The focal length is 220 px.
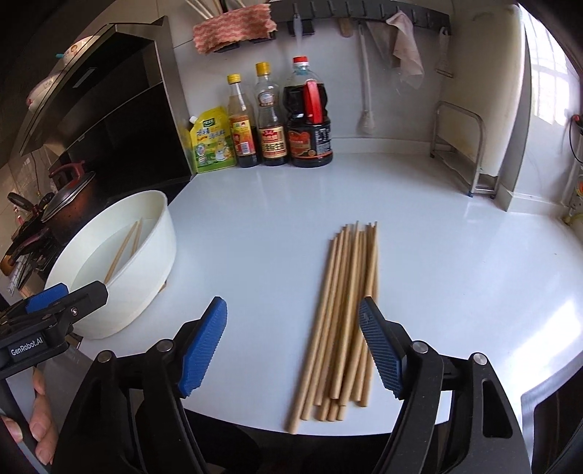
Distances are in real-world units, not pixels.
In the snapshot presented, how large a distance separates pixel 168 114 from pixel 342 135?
0.46 m

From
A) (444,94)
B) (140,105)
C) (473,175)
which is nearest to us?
(473,175)

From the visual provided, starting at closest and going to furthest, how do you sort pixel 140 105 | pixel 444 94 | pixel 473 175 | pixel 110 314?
pixel 110 314 → pixel 473 175 → pixel 444 94 → pixel 140 105

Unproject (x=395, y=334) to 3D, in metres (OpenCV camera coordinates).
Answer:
(0.042, 0.035, 0.080)

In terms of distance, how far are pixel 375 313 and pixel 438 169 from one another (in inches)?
20.25

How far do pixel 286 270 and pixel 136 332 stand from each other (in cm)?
21.7

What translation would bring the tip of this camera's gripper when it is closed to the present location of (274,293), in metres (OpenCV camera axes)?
(-0.022, 0.014, 0.123)

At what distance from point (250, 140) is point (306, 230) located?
0.31 meters

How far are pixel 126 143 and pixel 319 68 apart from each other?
0.59 m

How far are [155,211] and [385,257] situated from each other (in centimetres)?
39.9

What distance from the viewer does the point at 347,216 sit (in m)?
0.34

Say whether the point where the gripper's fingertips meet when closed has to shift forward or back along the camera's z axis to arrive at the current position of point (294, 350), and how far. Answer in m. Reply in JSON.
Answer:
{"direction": "forward", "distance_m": 0.069}

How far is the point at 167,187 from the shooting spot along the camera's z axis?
22.10 inches

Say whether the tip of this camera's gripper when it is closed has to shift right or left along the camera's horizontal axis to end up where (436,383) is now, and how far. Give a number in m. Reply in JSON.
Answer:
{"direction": "right", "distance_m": 0.045}

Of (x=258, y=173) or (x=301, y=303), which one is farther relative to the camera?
(x=258, y=173)

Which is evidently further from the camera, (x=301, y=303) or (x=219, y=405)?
(x=301, y=303)

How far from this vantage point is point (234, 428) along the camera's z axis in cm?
14.7

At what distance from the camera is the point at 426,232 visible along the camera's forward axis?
28.8 centimetres

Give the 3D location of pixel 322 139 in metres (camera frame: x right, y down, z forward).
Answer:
(0.064, -0.238, 0.446)

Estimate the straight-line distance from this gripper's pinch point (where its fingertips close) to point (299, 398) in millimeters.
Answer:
95

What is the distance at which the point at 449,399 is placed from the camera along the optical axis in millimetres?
130

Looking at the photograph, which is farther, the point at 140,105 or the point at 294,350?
the point at 140,105

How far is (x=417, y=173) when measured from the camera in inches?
16.75

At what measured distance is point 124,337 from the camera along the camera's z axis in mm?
219

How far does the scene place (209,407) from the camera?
159 mm

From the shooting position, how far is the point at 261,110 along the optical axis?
43.8 cm

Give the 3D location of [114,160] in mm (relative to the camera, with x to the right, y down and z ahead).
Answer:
(-594, -293, 526)
